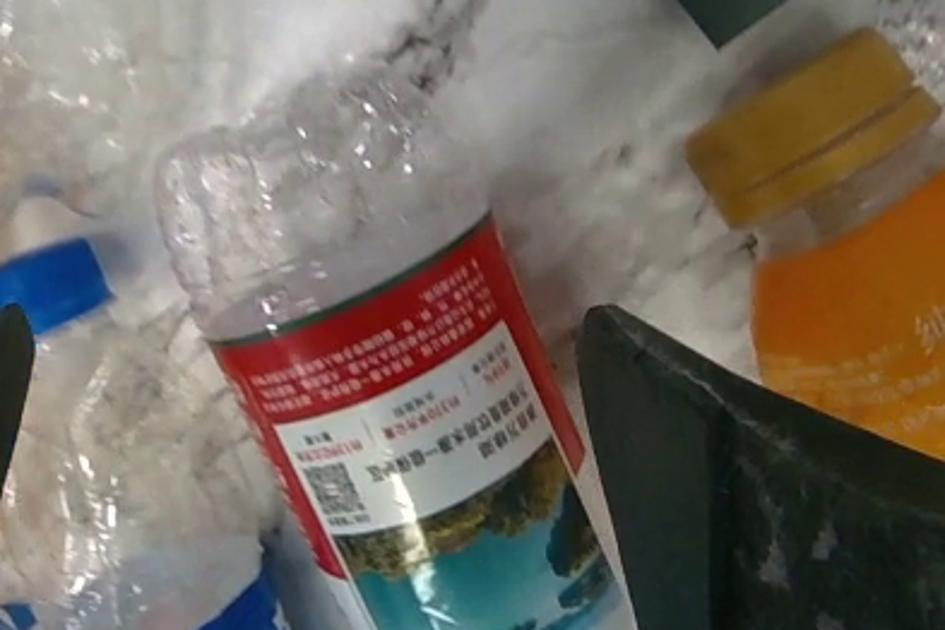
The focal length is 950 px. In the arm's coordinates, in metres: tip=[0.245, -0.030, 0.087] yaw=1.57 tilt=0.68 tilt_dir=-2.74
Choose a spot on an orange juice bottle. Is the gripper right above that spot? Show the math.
Orange juice bottle: pixel (924, 284)
Going straight down, the gripper lands at: (335, 291)
Error right in the picture ≈ 0.094 m
Error up in the picture ≈ 0.005 m
Picture right, in the arm's axes = (cos(yaw), sin(yaw)) = (cos(1.57), sin(1.57)) = (0.001, 1.000)
Picture up, in the arm's axes = (-sin(yaw), cos(yaw)) = (-1.000, 0.001)
Move = error right × picture right + error up × picture up = 0.094 × (0.001, 1.000) + 0.005 × (-1.000, 0.001) = (-0.005, 0.094) m
New position = tip + move = (0.245, -0.030) + (-0.005, 0.094) = (0.240, 0.064) m
Distance to move = √((-0.005)² + 0.094²) = 0.094 m
Lined up (within 0.02 m)? 0.094 ≥ 0.02, so no
